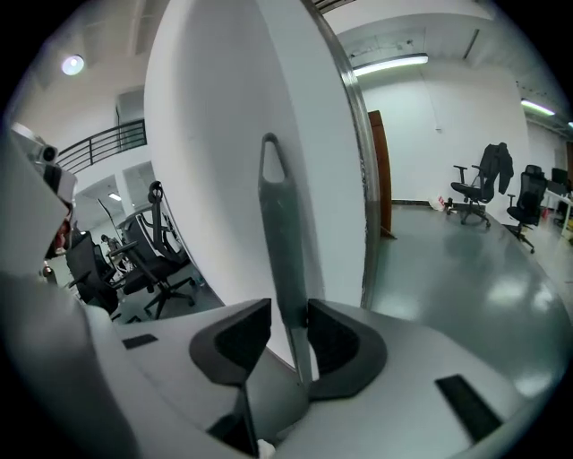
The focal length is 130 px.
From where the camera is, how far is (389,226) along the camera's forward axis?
128.8 centimetres

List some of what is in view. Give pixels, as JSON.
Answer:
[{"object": "metal corner strip", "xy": [370, 180]}]

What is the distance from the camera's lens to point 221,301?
0.930 meters

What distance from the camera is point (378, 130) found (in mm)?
920

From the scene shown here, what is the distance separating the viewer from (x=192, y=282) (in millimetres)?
1279
